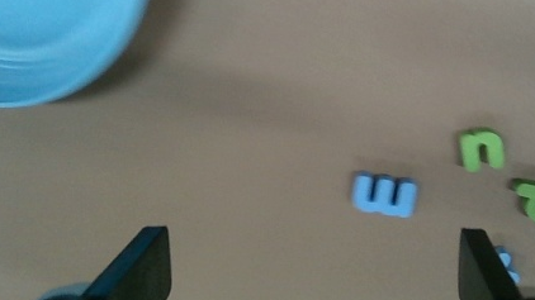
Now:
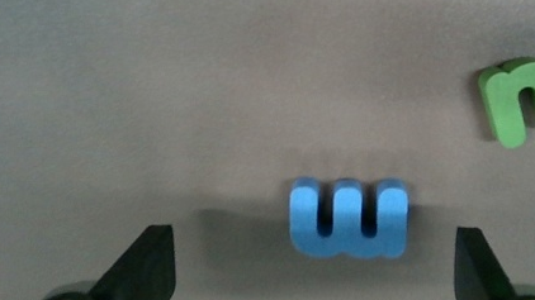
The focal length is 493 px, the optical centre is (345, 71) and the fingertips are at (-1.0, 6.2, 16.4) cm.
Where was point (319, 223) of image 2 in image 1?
[368, 194]
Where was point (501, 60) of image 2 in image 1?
[471, 126]
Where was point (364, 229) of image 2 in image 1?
[391, 201]
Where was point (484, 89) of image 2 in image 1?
[461, 141]
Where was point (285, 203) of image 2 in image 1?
[352, 182]
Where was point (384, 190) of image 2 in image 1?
[404, 183]
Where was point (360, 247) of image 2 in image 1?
[388, 209]
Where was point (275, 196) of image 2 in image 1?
[347, 178]
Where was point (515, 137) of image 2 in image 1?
[474, 167]
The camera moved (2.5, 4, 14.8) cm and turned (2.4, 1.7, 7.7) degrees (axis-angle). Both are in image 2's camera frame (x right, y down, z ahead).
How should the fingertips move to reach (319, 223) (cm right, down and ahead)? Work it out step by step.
Match in image 1: (368, 194)
Lens distortion: small
With the camera's turn undone = (368, 194) rotated by (-2.4, -1.7, -7.7) degrees = (371, 213)
Disparity in x = 371 − 319 = 52 px
Pixels from centre = 371 − 345 = 26 px
Depth = (focal length × move right − pixels from centre × move ahead) / disparity = (493 × 2.5 − 26 × 14.8) / 52 = (1232.5 − 384.8) / 52 = 847.7 / 52 = 16.3 cm
Right of the camera = (x − centre x) × depth / focal length = (319 − 345) × 16.3 / 493 = -0.9 cm
Down from the camera = (y − centre y) × depth / focal length = (223 − 71) × 16.3 / 493 = 5.0 cm
From the fingertips = (right, down, depth) − fingertips = (-0.9, 5.0, 16.3) − (-1.0, 6.2, 16.4) = (0.1, -1.2, -0.1) cm
Between the fingers? maybe
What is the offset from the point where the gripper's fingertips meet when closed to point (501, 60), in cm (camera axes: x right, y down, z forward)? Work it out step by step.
Match in image 1: (471, 126)
Lens distortion: small
With the camera's turn undone = (471, 126) rotated by (-2.4, -1.7, -7.7) degrees = (464, 130)
Disparity in y = 130 − 60 = 70 px
Pixels from centre = 130 − 71 = 59 px
Depth = (focal length × move down − pixels from centre × move ahead) / disparity = (493 × 4 − 59 × 14.8) / 70 = (1972 − 873.2) / 70 = 1098.8 / 70 = 15.7 cm
Right of the camera = (x − centre x) × depth / focal length = (501 − 345) × 15.7 / 493 = 5.0 cm
Down from the camera = (y − centre y) × depth / focal length = (60 − 71) × 15.7 / 493 = -0.4 cm
From the fingertips = (right, down, depth) − fingertips = (5.0, -0.4, 15.7) − (-1.0, 6.2, 16.4) = (6.0, -6.6, -0.7) cm
Between the fingers? no
